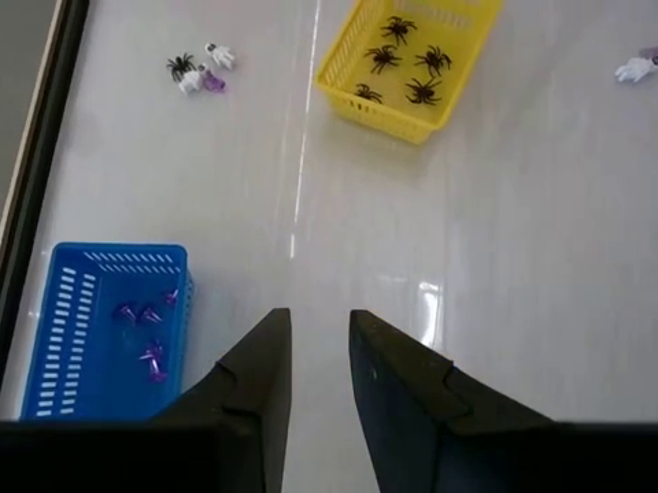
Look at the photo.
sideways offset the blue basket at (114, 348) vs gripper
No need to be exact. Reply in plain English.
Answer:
For the blue basket at (114, 348): 15 centimeters left.
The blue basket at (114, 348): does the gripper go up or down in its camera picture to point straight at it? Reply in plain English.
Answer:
Go down.
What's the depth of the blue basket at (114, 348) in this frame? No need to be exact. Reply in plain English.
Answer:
I'd say 38 centimeters.
